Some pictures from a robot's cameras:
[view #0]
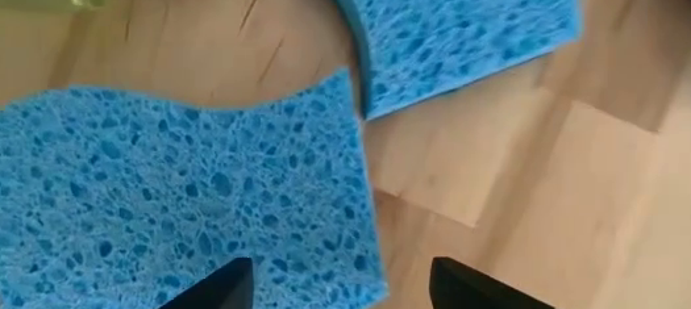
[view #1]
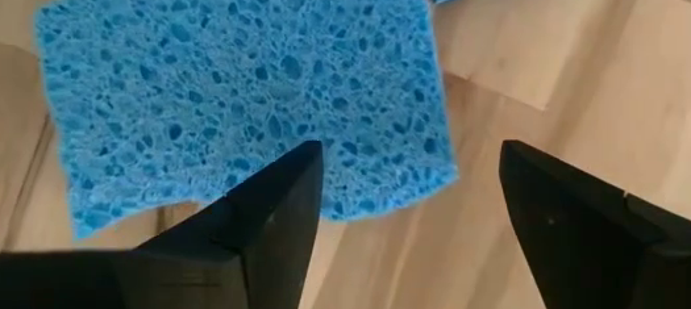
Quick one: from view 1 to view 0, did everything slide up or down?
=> Down
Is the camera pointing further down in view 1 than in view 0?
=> Yes
